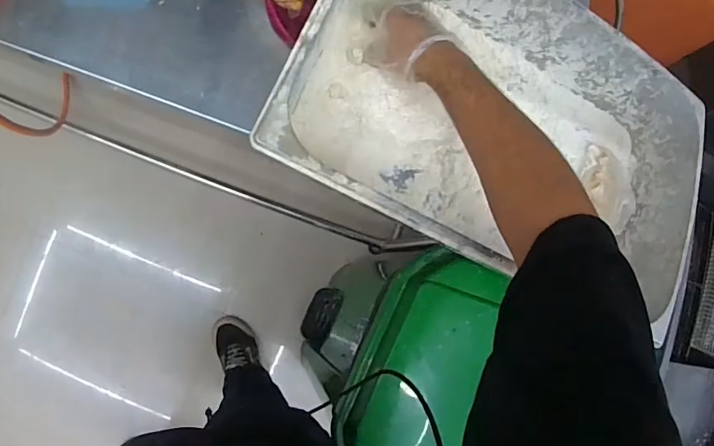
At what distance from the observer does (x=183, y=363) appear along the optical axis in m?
1.26

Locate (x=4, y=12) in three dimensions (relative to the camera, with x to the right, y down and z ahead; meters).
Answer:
(-0.467, -0.277, 0.507)

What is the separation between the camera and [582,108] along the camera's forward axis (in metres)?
0.66

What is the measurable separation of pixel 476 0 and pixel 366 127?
0.21 meters

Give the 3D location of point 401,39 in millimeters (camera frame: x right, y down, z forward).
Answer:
(52, -188, 501)

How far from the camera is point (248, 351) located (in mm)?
1281

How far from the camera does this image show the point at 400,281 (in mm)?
744

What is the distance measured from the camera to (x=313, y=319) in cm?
131.9

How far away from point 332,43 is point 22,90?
103.5 centimetres

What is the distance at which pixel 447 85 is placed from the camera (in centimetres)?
45.8

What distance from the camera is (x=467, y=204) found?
0.61 m

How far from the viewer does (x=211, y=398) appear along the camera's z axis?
1229 millimetres

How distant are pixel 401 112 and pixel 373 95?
0.128ft

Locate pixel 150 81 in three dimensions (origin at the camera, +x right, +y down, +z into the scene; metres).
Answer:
(-0.242, -0.166, 0.540)

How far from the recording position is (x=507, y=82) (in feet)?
2.09
